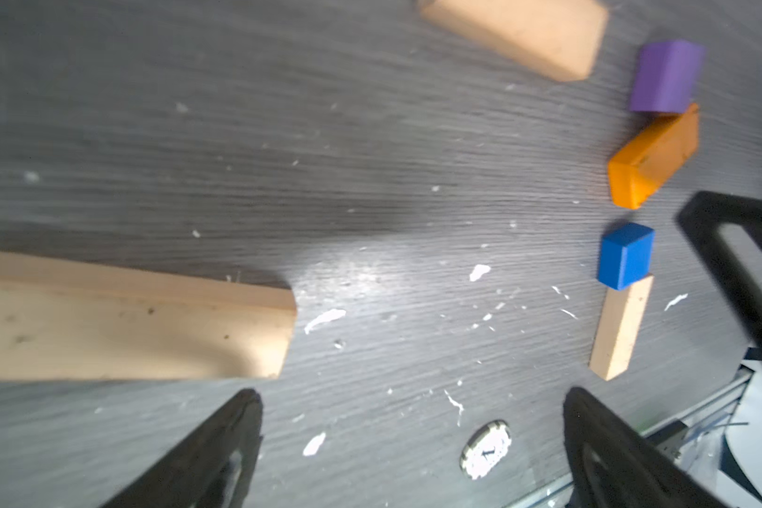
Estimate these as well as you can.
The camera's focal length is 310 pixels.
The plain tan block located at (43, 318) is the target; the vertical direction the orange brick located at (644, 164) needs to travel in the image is down.
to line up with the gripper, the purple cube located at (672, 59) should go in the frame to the left.
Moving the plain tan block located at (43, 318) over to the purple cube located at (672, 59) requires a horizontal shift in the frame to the right.
